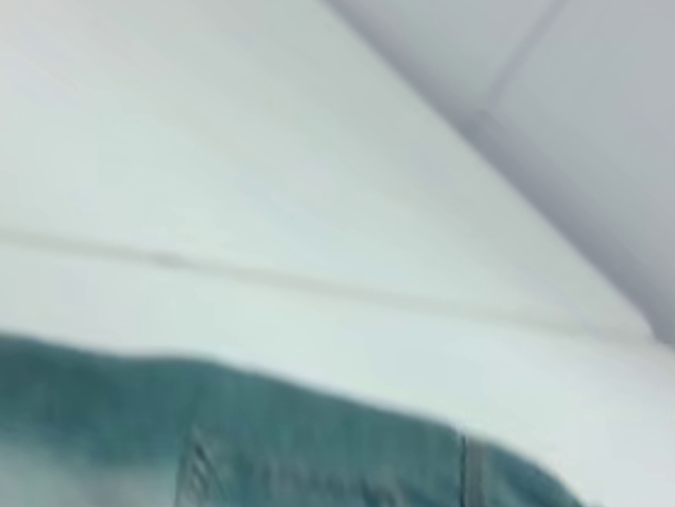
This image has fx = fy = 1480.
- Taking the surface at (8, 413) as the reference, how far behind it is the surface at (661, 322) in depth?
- 0.627 m.
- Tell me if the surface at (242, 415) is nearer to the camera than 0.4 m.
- No.
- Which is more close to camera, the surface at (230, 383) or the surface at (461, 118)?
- The surface at (230, 383).
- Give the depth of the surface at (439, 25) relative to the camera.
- 1.185 m.
